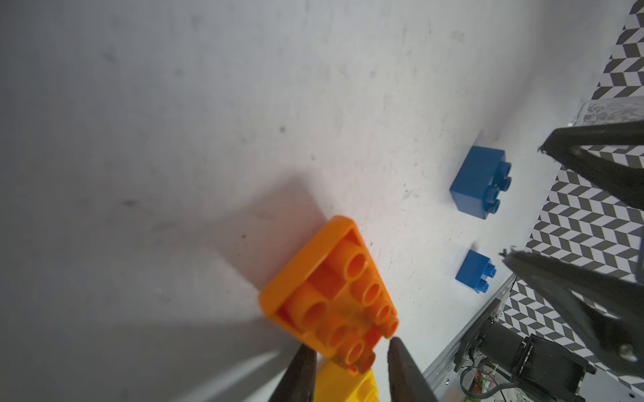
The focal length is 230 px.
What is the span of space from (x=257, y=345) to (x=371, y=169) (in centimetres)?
7.3

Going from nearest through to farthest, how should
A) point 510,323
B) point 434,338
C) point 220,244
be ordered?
point 220,244 < point 434,338 < point 510,323

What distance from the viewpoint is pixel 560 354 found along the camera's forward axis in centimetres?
33.2

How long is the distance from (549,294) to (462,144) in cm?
9.4

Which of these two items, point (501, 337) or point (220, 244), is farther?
point (501, 337)

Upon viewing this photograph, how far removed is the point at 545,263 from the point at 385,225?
0.305 ft

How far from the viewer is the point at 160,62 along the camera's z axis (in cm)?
4.0

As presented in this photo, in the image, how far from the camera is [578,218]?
1.795ft

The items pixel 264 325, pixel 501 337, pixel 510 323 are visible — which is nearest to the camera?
pixel 264 325

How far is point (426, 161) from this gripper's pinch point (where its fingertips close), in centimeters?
8.8

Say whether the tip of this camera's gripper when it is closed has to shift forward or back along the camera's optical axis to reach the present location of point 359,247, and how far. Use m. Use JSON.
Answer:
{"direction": "back", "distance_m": 0.027}

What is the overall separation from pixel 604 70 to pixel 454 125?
0.68m

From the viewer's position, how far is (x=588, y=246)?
54.4cm

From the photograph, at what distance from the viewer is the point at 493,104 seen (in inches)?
5.74

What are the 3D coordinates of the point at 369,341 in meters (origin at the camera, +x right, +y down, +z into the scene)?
(0.013, 0.050, 0.094)

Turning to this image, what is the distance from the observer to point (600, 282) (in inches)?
4.03

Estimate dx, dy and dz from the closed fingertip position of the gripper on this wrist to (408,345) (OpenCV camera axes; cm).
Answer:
(6.1, 5.7, 10.3)

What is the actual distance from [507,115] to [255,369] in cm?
21.9

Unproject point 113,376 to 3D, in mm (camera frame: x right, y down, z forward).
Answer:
(-53, 35, 52)

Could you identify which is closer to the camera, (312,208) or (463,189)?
(312,208)

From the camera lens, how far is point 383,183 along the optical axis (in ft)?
0.31

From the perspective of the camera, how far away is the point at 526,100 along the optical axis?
0.621 ft

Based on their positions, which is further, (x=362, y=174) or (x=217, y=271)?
(x=362, y=174)

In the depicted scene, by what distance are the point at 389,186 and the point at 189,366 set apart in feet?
0.29

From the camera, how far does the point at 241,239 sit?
0.203ft

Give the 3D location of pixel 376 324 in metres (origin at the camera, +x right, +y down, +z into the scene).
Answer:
(0.016, 0.043, 0.093)

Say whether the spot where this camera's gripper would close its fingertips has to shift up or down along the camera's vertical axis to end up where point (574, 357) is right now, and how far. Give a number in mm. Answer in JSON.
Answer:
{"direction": "down", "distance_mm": 142}
